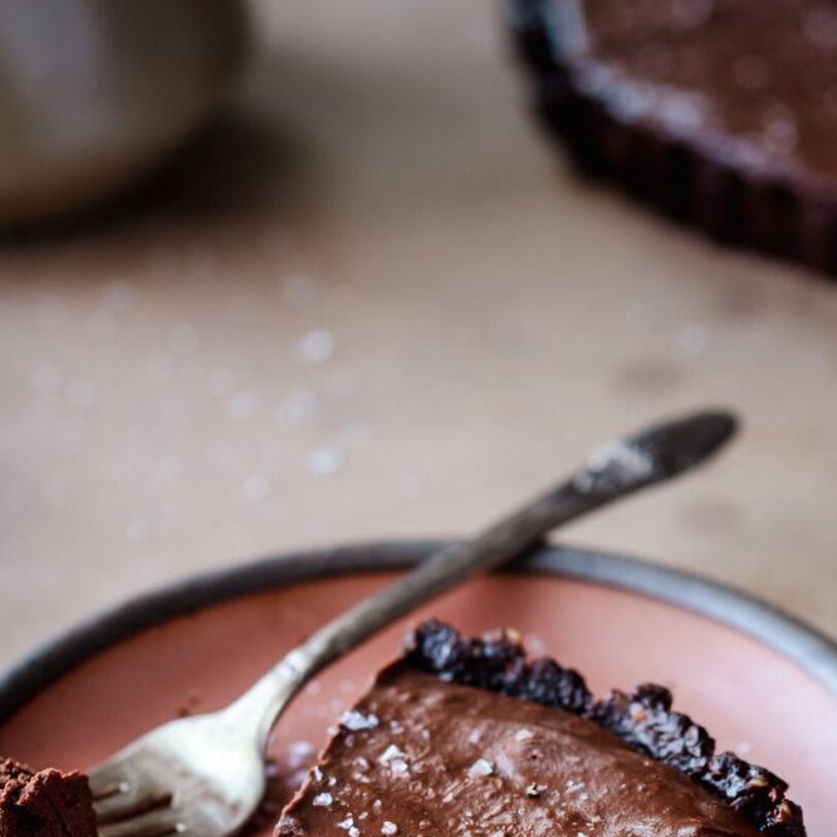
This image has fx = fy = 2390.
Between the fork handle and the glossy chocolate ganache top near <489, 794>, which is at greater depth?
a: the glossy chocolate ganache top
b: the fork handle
b

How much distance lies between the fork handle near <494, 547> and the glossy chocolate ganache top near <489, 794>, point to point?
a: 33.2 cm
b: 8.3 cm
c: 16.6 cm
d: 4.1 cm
b

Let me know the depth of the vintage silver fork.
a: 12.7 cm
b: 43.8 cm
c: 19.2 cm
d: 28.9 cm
b

